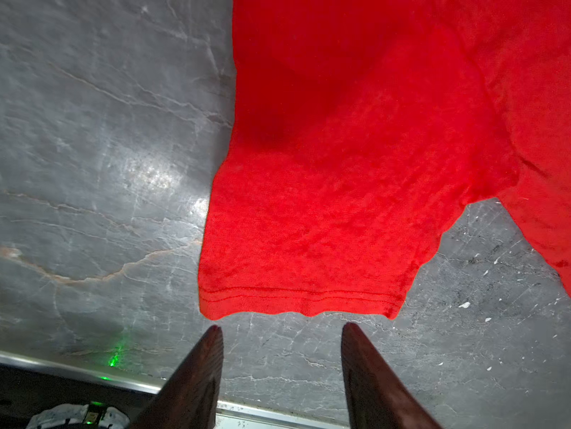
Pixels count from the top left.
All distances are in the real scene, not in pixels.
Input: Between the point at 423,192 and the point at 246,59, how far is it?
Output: 5.5 inches
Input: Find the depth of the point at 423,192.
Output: 6.6 inches
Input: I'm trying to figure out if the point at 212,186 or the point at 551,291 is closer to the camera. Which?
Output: The point at 212,186
